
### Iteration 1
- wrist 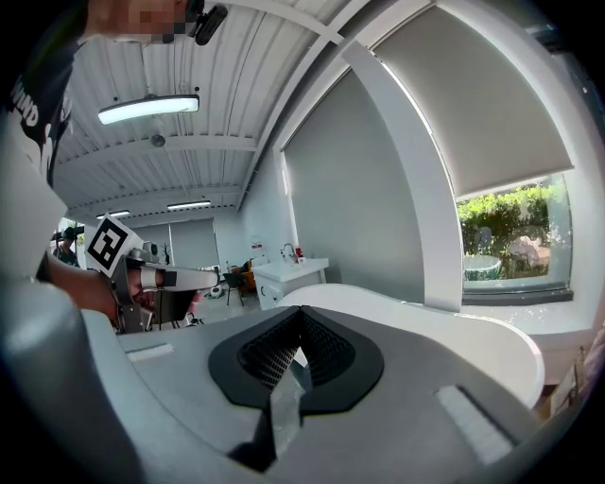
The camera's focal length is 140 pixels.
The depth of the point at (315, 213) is 63.1 inches.
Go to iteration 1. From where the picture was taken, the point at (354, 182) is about 43.8 inches away.
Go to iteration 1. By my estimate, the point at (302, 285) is 47.2 inches from the camera.

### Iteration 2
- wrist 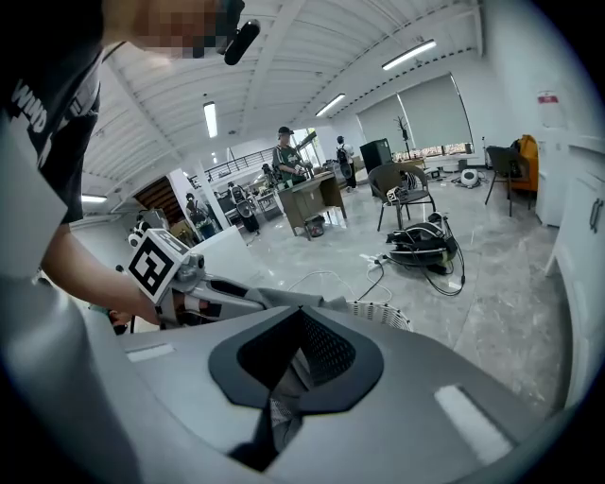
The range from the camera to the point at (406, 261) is 30.2 inches.
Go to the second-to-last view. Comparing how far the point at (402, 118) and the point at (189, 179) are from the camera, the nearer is the point at (402, 118).
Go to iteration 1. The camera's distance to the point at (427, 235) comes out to 23.8 inches.
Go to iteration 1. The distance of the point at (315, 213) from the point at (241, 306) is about 85.7 inches.
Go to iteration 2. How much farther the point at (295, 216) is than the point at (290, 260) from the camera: 12.8 inches.
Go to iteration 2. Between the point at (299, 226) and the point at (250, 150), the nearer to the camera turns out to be the point at (299, 226).
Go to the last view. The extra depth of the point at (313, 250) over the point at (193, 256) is 56.8 inches.
